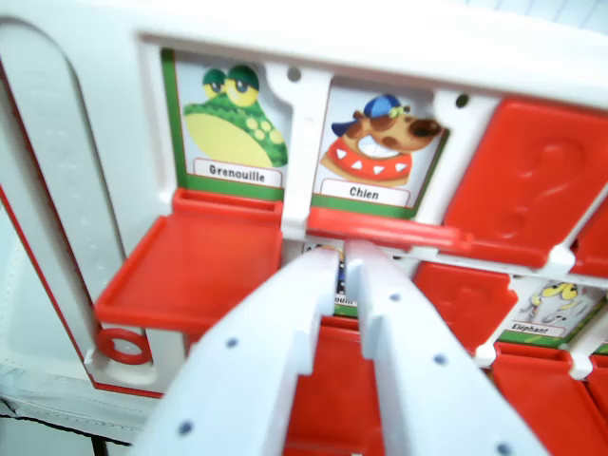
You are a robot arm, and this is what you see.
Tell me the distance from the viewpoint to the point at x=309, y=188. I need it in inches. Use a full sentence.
In this image, the depth of the point at x=309, y=188 is roughly 3.0in.
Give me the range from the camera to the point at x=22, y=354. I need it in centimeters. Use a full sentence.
Along the camera's viewing axis, the point at x=22, y=354 is 14.1cm out.
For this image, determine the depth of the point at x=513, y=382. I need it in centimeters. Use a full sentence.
Along the camera's viewing axis, the point at x=513, y=382 is 9.8cm out.
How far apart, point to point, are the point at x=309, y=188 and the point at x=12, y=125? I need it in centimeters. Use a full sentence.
The direct distance between the point at x=309, y=188 and the point at x=12, y=125 works out to 6.5cm.
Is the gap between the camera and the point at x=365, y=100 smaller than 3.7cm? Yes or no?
no
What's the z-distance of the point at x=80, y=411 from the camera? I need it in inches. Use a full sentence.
The distance from the camera to the point at x=80, y=411 is 5.5in.
